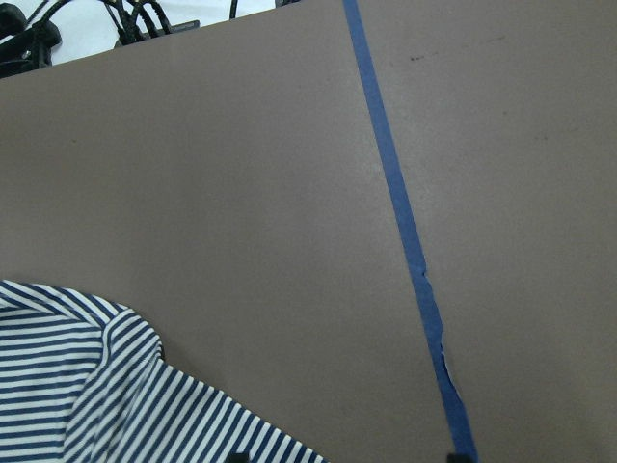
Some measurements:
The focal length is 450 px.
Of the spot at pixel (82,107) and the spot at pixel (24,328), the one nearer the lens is the spot at pixel (24,328).
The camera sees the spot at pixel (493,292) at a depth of 24.2 cm.
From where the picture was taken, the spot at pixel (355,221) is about 26.8 cm away.
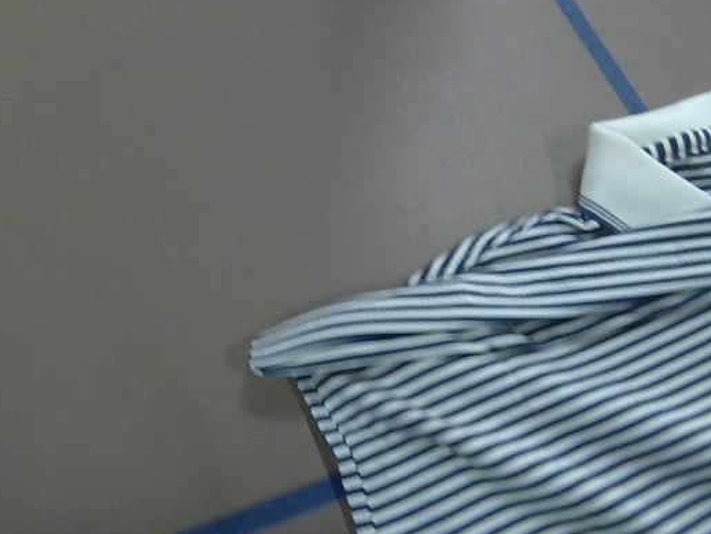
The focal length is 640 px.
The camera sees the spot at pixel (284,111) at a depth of 31.3 cm.
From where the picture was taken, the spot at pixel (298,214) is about 28.9 cm away.
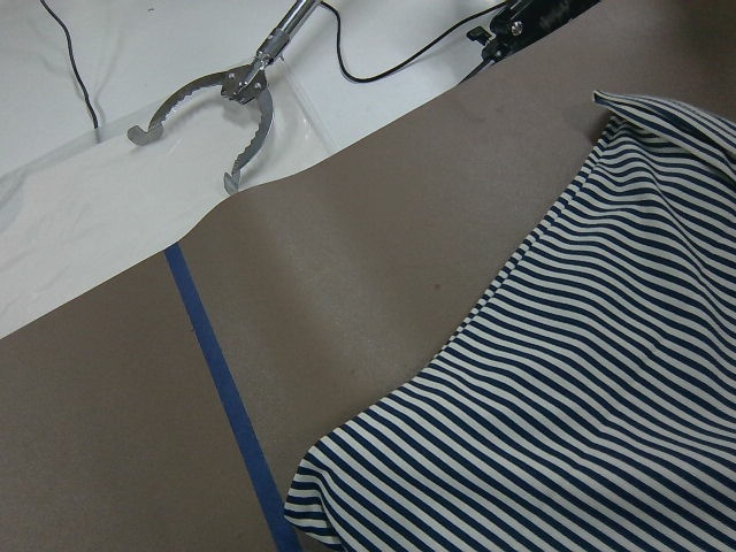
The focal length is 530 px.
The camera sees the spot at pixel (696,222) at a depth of 26.7 cm.
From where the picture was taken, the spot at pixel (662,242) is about 26.2 cm away.
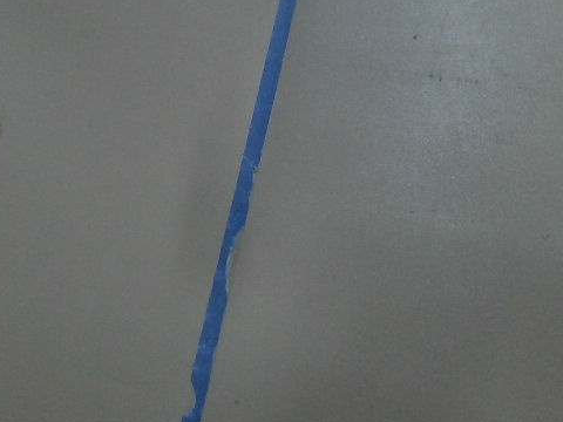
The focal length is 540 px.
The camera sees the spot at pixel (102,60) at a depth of 32.6 cm.
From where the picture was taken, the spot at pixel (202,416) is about 27.6 cm away.
